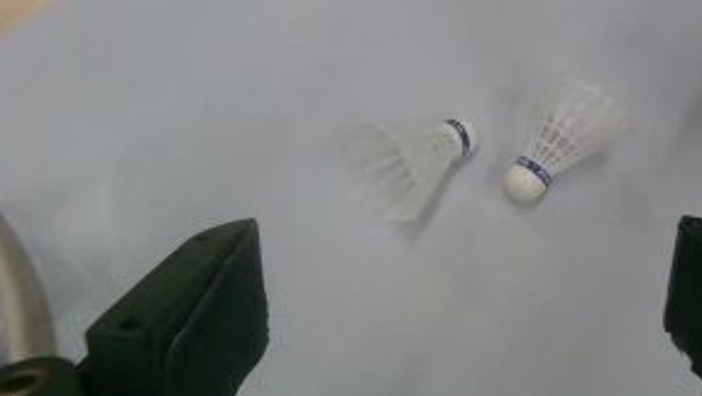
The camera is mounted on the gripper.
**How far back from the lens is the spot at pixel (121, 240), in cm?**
32.0cm

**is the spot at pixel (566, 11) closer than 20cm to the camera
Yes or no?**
No

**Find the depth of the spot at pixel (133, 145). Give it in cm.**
34.1cm

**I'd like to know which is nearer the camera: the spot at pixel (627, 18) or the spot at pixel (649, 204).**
The spot at pixel (649, 204)

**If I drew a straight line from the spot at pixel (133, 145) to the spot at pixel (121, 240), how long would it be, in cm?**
6.0cm

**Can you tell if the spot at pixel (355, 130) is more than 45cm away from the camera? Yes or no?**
No

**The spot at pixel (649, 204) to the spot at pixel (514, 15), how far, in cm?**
17.0cm

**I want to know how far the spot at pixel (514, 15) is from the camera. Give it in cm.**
39.3cm

